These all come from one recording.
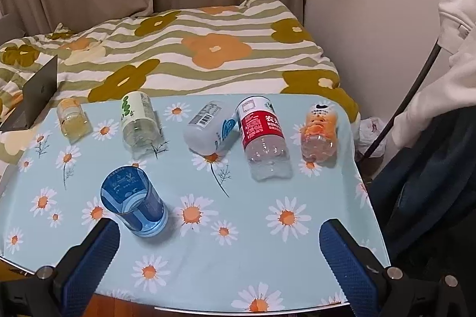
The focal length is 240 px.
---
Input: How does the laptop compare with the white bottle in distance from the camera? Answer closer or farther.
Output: farther
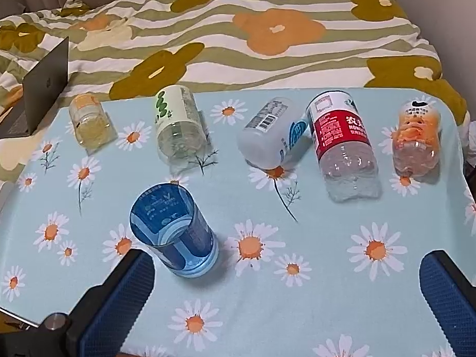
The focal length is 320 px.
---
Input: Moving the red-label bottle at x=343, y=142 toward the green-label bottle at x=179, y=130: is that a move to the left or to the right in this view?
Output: left
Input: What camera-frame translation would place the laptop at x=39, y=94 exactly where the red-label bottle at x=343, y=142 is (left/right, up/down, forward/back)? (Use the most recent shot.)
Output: right: 0.816 m, then down: 0.191 m, then back: 0.405 m
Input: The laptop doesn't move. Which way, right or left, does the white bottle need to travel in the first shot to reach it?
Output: left
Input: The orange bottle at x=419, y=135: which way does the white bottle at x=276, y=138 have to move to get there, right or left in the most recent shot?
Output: right
